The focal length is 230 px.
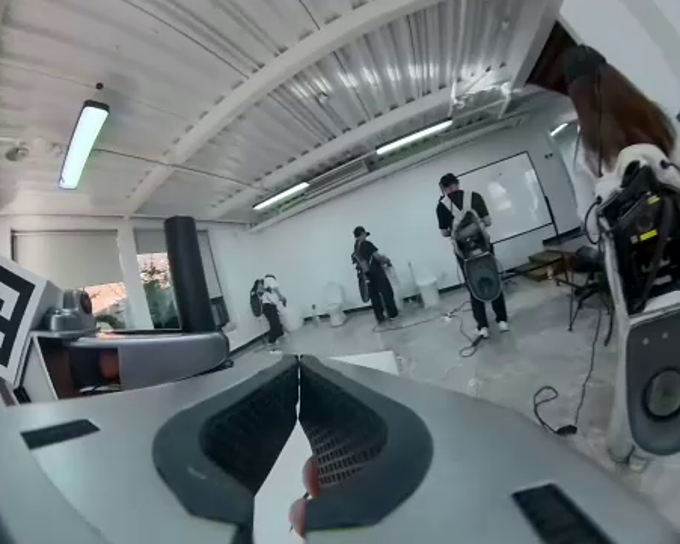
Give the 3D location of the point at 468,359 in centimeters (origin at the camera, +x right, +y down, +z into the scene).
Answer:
(116.4, 79.5, 194.6)

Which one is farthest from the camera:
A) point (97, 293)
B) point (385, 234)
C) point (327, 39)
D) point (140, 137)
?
point (385, 234)

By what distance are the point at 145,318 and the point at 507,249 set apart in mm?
5955

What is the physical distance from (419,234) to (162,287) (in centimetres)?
471.3

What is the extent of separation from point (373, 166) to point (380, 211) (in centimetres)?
90.0

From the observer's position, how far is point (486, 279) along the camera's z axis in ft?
6.513

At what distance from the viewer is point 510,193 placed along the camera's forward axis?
93.39 inches

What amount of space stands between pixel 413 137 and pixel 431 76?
0.876m

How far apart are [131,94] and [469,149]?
194.72 inches

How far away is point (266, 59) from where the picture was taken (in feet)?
4.256

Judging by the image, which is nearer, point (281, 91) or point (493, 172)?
point (281, 91)

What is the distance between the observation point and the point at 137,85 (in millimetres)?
954

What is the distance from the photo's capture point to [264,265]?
5430mm

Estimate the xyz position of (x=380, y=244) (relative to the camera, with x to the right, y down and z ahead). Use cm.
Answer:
(81.9, -53.2, 455.8)

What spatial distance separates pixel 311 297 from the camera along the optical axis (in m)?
5.180

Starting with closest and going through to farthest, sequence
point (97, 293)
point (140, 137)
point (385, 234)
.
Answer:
point (140, 137), point (97, 293), point (385, 234)

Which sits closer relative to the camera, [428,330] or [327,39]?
[327,39]

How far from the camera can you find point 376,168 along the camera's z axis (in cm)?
411.3

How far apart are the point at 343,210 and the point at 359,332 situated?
8.128 feet

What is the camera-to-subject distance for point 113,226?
2335 millimetres

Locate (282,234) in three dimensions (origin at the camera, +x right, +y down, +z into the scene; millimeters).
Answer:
(-1336, -880, 5172)

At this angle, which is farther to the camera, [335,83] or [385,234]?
[385,234]

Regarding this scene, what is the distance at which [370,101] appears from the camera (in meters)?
2.341
